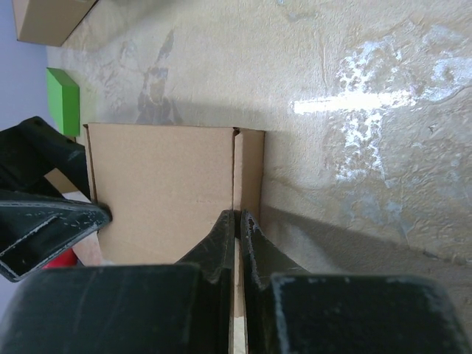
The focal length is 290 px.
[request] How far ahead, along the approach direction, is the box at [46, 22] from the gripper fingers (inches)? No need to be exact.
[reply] approximately 13 inches
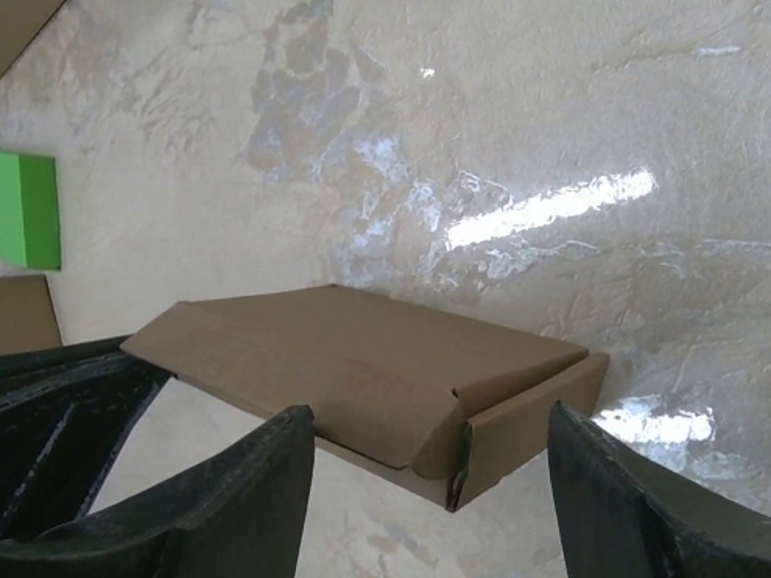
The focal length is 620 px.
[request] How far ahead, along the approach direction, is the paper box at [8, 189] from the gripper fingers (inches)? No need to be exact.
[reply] approximately 11 inches
